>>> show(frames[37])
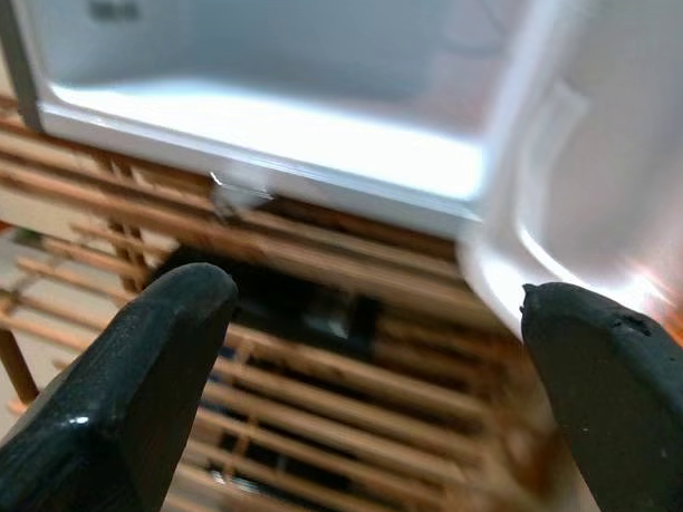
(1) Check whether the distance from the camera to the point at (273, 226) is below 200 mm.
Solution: No
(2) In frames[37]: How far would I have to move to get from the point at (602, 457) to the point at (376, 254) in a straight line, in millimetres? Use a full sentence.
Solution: distance from the point at (602, 457) to the point at (376, 254) is roughly 271 mm
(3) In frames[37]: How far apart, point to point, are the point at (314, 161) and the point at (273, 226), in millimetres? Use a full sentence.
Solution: Going straight from the point at (314, 161) to the point at (273, 226) covers 61 mm.
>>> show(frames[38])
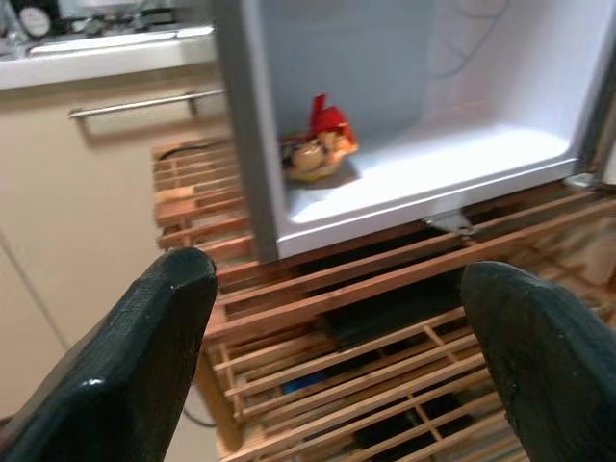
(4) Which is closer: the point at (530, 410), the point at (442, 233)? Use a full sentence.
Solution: Of the point at (530, 410) and the point at (442, 233), the lower depth value goes to the point at (530, 410).
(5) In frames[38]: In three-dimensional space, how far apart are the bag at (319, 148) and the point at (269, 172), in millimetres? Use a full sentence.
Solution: The Euclidean distance from the bag at (319, 148) to the point at (269, 172) measures 94 mm.
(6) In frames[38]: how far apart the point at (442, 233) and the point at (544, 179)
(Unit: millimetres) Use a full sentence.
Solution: Going straight from the point at (442, 233) to the point at (544, 179) covers 138 mm.
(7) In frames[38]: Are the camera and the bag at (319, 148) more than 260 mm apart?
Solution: Yes
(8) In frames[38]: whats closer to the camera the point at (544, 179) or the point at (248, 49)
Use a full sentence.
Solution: Comparing the point at (544, 179) and the point at (248, 49), the smaller distance from the camera belongs to the point at (248, 49).
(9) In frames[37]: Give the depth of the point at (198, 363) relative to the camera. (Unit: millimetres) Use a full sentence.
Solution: The distance between the lens and the point at (198, 363) is 81 mm.
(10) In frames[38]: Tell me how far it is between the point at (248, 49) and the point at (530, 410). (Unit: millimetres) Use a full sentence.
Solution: Measured point to point, the point at (248, 49) and the point at (530, 410) are 256 mm apart.
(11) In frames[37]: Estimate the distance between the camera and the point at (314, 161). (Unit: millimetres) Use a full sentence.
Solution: Seen from the camera, the point at (314, 161) lies at a depth of 336 mm.
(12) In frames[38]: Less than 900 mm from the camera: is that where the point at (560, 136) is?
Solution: Yes
